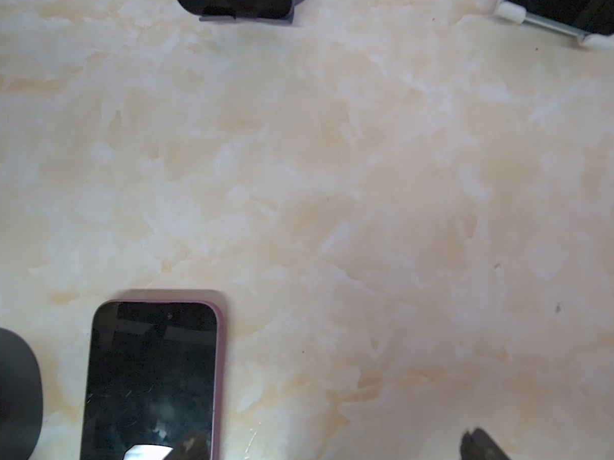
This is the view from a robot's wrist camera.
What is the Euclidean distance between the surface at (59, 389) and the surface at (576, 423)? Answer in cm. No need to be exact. approx. 29cm
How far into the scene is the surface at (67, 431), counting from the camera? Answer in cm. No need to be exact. approx. 19cm
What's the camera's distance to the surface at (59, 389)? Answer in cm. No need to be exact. approx. 20cm
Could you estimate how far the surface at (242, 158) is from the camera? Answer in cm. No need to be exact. approx. 22cm
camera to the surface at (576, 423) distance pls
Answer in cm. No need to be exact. approx. 17cm
